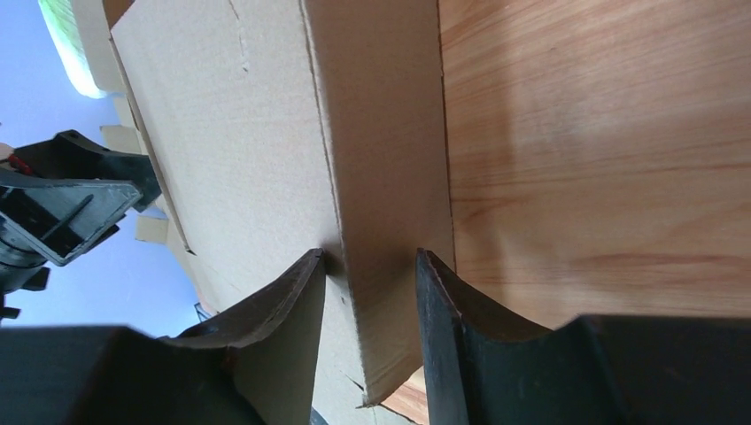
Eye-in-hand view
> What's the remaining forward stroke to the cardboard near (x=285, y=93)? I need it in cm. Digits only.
2.4
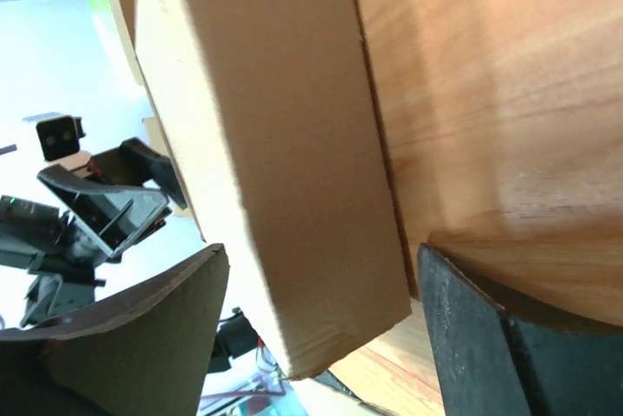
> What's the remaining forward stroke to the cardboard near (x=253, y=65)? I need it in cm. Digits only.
3.2
